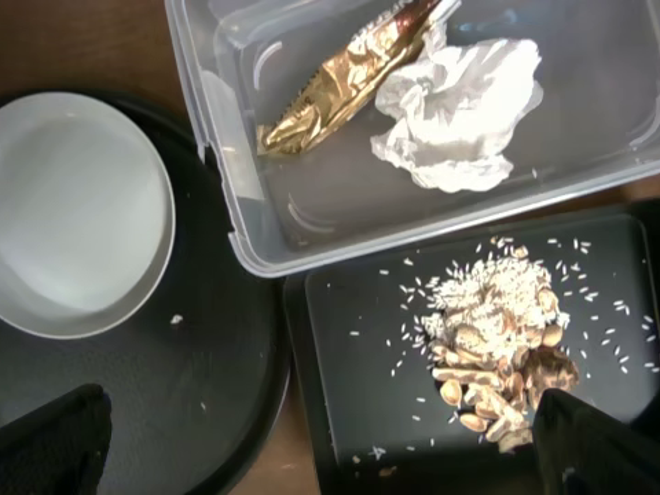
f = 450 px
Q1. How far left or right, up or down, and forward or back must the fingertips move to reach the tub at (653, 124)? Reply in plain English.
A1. To touch the tub at (653, 124), the robot must shift its gripper 234 millimetres to the right, 20 millimetres up and 250 millimetres forward.

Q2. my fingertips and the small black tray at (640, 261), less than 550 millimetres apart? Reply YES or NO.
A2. YES

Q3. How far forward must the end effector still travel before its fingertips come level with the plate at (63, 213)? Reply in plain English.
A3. The along-axis distance from the fingertips to the plate at (63, 213) works out to 262 millimetres.

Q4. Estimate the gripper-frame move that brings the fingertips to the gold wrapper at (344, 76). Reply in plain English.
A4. The fingertips will meet the gold wrapper at (344, 76) after a gripper-frame move of 16 millimetres to the right, 50 millimetres up and 258 millimetres forward.

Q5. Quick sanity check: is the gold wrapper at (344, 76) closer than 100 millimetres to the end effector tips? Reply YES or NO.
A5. NO

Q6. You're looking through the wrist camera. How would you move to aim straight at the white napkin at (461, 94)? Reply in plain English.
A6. For the TCP to aim directly at the white napkin at (461, 94), the required in-plane correction is 86 millimetres to the right and 43 millimetres up.

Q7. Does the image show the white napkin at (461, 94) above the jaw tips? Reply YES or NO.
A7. YES.

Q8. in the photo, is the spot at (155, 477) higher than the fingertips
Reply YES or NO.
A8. NO.

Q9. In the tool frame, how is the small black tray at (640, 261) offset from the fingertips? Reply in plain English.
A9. The fingertips will meet the small black tray at (640, 261) after a gripper-frame move of 229 millimetres to the right, 71 millimetres down and 214 millimetres forward.

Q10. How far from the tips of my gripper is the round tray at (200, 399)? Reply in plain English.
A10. The separation between the fingertips and the round tray at (200, 399) measures 288 millimetres.

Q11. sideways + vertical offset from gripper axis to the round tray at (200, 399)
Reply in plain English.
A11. The in-plane displacement from the gripper axis to the round tray at (200, 399) amounts to 96 millimetres to the left and 186 millimetres down.

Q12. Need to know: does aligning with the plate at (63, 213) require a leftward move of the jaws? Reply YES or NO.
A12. YES

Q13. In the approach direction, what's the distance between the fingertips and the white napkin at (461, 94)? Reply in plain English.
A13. The approach-axis offset between the TCP and the white napkin at (461, 94) is 217 millimetres.

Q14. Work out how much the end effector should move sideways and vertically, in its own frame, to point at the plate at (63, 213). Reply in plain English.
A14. Aligning the claw with the plate at (63, 213) in the gripper frame takes 207 millimetres to the left and 53 millimetres down.

